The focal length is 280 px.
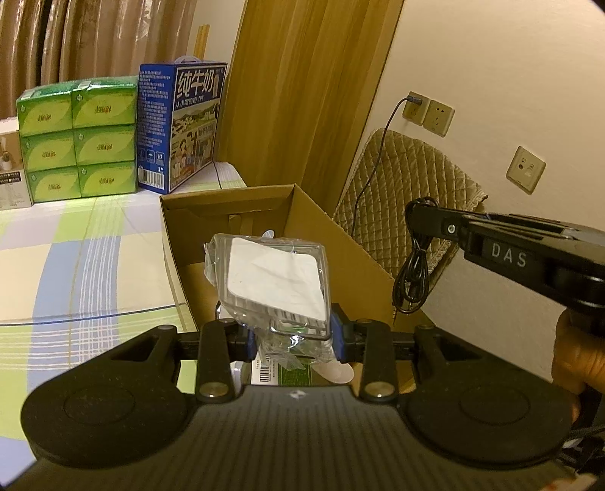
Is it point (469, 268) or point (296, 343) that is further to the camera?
point (469, 268)

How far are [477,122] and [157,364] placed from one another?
80.3 centimetres

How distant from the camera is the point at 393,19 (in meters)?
0.671

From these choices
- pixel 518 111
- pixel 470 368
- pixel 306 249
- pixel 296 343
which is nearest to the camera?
pixel 470 368

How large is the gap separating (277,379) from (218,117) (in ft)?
2.147

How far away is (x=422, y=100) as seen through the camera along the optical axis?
2.331 ft

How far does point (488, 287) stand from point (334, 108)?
702mm

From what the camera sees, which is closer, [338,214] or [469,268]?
[469,268]

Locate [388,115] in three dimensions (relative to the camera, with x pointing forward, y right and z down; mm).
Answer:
(832, 285, -428)

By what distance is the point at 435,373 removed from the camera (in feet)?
0.207

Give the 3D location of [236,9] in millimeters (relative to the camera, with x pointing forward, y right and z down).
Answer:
(534, -171, -620)

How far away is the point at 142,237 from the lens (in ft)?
1.463

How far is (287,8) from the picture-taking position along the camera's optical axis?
532 mm

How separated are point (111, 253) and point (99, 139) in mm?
234

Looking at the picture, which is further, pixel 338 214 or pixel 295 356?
pixel 338 214

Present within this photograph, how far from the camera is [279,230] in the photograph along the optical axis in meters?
0.486

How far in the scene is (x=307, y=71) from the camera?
2.255 feet

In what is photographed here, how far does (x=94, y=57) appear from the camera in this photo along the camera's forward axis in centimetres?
83.6

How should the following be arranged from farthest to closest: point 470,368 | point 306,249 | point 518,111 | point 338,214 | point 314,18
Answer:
point 338,214
point 314,18
point 518,111
point 306,249
point 470,368

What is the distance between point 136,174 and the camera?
519 mm

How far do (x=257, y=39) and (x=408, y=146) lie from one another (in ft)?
1.671

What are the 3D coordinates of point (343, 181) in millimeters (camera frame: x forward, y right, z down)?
(1049, 154, -244)

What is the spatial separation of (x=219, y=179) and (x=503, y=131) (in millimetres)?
730
